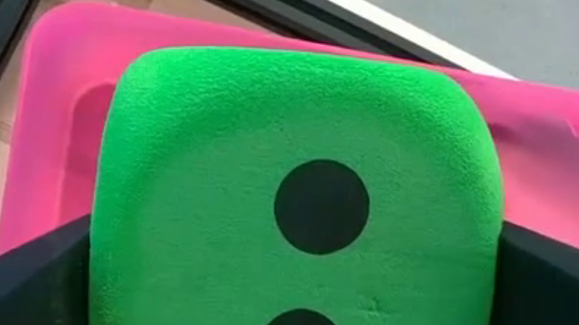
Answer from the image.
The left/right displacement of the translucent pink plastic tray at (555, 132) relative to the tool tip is 145 millimeters to the right.
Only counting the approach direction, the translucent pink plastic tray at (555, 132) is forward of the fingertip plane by 124 millimeters.
